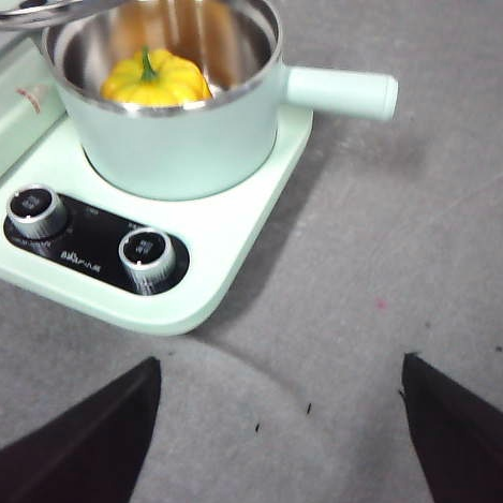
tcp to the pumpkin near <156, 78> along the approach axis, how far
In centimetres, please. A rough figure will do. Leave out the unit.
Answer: 26
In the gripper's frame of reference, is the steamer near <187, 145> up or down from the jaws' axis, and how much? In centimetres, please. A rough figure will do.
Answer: 3 up
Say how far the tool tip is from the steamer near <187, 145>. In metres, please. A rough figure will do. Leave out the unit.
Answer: 0.22
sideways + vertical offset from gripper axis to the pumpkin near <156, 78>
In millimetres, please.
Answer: 88 to the left; 65 up
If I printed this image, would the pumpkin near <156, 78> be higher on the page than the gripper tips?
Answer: yes
